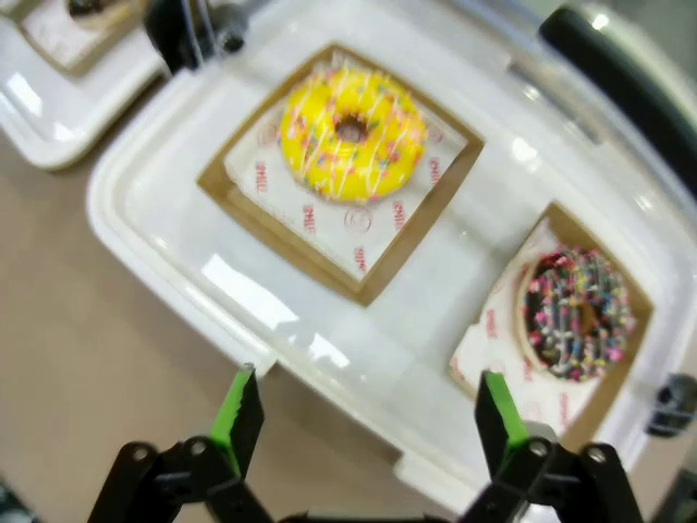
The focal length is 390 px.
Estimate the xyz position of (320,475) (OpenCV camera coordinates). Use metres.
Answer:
(-0.019, 0.138, 0.239)

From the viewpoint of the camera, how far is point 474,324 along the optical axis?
0.24 m

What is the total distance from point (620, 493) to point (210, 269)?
23.5cm

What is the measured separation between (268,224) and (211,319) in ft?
0.22

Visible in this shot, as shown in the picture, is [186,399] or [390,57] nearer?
[186,399]

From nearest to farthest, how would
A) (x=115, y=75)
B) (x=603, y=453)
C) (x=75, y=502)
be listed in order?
(x=603, y=453)
(x=75, y=502)
(x=115, y=75)

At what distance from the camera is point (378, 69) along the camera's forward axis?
0.25 meters

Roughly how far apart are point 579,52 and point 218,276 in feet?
0.73

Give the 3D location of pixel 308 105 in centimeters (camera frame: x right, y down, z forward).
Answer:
(-2.6, -10.4, 23.4)

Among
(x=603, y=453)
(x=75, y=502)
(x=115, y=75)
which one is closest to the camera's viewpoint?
(x=603, y=453)

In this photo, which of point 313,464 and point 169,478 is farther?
point 313,464

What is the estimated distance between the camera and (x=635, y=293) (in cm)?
24.2

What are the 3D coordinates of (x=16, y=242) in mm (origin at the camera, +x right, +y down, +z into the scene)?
(-265, -21, 234)

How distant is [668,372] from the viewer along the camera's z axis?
24.8cm

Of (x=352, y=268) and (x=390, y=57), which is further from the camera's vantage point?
(x=390, y=57)

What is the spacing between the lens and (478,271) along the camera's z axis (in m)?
0.26

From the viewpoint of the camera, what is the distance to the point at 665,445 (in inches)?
10.46

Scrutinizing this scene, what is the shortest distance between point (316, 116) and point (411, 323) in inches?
5.65

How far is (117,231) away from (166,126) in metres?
0.08

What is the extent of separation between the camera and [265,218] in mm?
239

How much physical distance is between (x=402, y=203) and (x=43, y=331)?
0.916 feet

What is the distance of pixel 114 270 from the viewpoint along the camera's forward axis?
242mm

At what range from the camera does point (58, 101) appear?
0.24 metres
